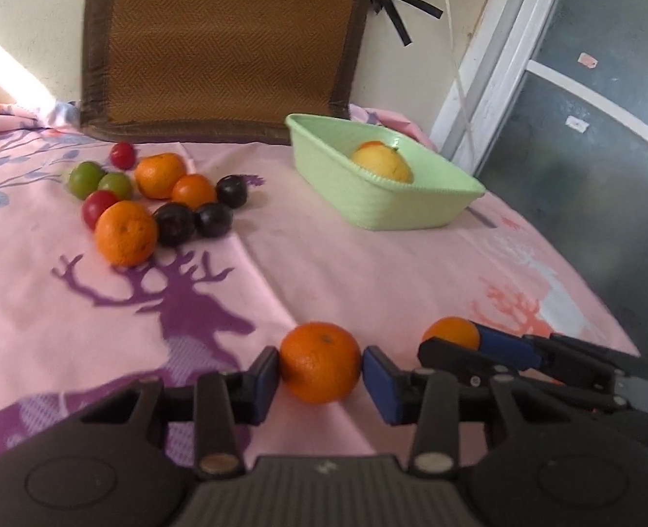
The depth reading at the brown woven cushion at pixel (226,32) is 15 in.
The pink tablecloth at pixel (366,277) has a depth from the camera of 10 in.
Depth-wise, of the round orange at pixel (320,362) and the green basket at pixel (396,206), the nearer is the round orange.
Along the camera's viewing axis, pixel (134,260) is 7 in out.
